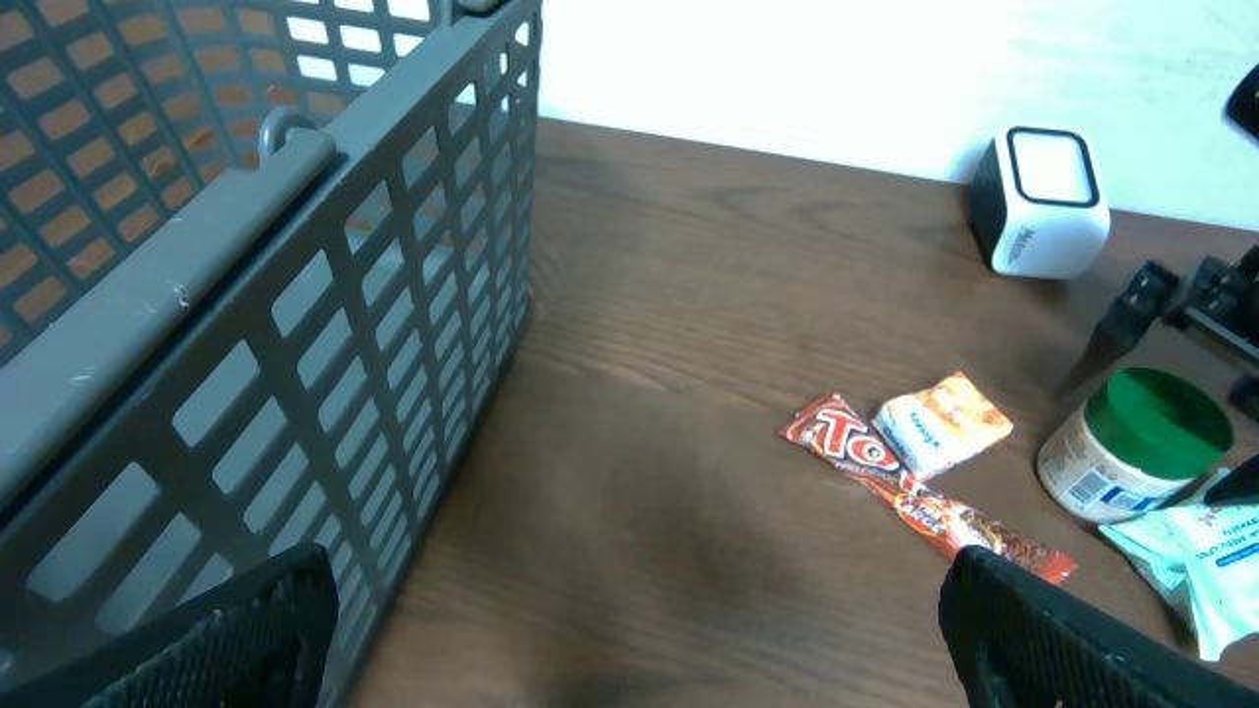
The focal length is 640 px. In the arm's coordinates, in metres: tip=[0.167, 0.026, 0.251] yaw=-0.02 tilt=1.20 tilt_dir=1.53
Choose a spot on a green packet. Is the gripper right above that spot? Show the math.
Green packet: at (1187, 543)
Where the gripper would land: below the image
Gap right in the image ~ 0.339 m
Gap up in the image ~ 0.131 m
Image right, in the arm's axes = (cos(yaw), sin(yaw)) = (cos(-0.02), sin(-0.02)) = (1.000, -0.020)
Image up, in the arm's axes = (-sin(yaw), cos(yaw)) = (0.020, 1.000)
Move = gap right * image right + gap up * image up = 0.339 * (1.000, -0.020) + 0.131 * (0.020, 1.000) = (0.342, 0.124) m
New position = tip + move = (0.167, 0.026) + (0.342, 0.124) = (0.509, 0.150) m
Length of the move = sqrt(0.342**2 + 0.124**2) = 0.364 m
Lined up (within 0.02 m)? 0.364 >= 0.02, so no
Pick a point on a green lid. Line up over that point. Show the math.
Green lid: at (1161, 425)
Where the gripper would land: below the image
Gap right in the image ~ 0.306 m
Gap up in the image ~ 0.171 m
Image right, in the arm's axes = (cos(yaw), sin(yaw)) = (cos(-0.02), sin(-0.02)) = (1.000, -0.020)
Image up, in the arm's axes = (-sin(yaw), cos(yaw)) = (0.020, 1.000)
Move = gap right * image right + gap up * image up = 0.306 * (1.000, -0.020) + 0.171 * (0.020, 1.000) = (0.309, 0.165) m
New position = tip + move = (0.167, 0.026) + (0.309, 0.165) = (0.476, 0.191) m
Length of the move = sqrt(0.309**2 + 0.165**2) = 0.350 m
Lined up before the move (within 0.02 m)? 0.350 >= 0.02, so no
